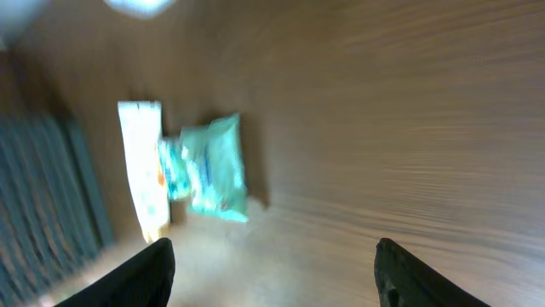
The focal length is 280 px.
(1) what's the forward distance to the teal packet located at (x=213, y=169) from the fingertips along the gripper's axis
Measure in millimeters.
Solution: 226mm
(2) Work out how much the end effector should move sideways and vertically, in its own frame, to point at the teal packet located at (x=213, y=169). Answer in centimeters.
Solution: Left: 7.1cm, then down: 8.7cm
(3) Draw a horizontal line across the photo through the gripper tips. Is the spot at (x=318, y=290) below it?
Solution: Yes
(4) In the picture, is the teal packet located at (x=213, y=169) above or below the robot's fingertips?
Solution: Above
